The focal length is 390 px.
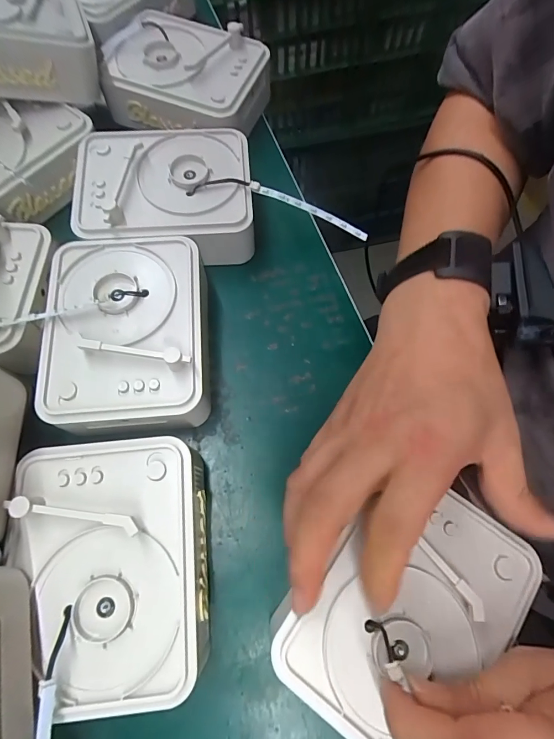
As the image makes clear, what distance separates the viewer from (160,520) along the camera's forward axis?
0.21m

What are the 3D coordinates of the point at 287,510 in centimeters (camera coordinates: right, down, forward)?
(0.6, 7.2, 20.1)

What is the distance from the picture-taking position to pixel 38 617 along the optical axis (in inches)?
7.58

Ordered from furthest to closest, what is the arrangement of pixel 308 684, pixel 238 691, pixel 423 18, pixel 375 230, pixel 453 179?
pixel 375 230
pixel 423 18
pixel 453 179
pixel 238 691
pixel 308 684

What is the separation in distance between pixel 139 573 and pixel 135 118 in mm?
354

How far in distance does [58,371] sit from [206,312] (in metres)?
0.10

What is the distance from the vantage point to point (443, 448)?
0.18 meters

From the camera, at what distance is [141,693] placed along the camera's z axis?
0.18 metres

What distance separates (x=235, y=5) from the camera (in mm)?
577

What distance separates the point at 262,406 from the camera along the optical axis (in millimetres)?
273

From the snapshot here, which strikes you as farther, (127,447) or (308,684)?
(127,447)

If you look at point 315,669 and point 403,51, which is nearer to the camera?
point 315,669

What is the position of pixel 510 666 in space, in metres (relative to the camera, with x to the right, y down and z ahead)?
(0.102, 0.130, 0.172)

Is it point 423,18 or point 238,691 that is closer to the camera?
point 238,691

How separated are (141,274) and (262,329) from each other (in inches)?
3.60

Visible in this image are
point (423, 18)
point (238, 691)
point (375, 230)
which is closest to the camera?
point (238, 691)

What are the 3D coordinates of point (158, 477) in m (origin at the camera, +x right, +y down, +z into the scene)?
(-0.065, 0.059, 0.214)

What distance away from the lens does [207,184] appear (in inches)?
11.13

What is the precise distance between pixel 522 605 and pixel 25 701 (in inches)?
9.32

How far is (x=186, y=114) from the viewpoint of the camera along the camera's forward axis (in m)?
0.32

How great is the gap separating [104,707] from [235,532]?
0.10m

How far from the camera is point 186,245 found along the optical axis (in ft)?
0.88

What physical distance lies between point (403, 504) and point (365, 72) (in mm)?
771
